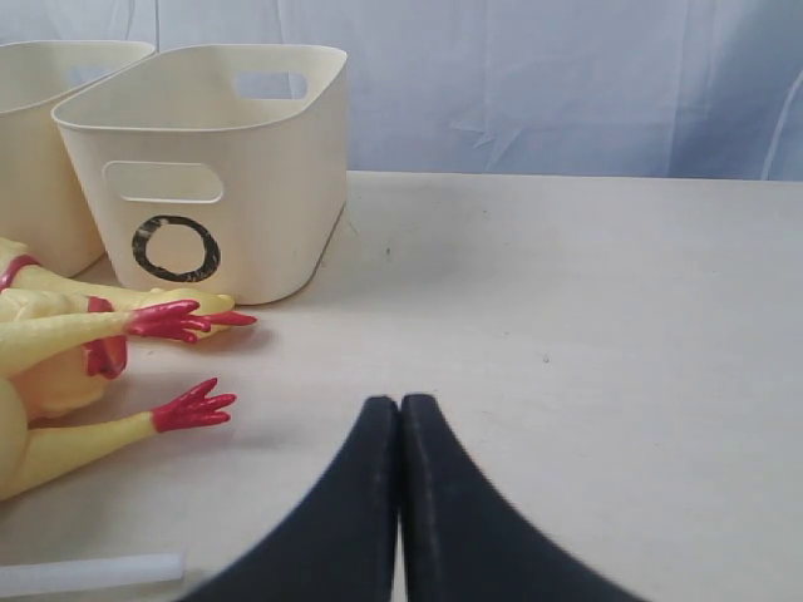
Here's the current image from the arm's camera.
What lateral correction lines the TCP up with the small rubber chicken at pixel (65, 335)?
left 6.7 inches
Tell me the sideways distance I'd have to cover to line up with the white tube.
left 5.6 inches
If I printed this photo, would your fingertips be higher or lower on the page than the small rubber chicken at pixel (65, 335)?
lower
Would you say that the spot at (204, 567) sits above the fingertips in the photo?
no
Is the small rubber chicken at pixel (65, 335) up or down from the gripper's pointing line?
down
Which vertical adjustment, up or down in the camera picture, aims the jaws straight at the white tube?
down
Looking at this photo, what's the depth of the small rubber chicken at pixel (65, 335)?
approx. 12.7 inches
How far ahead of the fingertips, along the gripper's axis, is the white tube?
approx. 4.5 inches
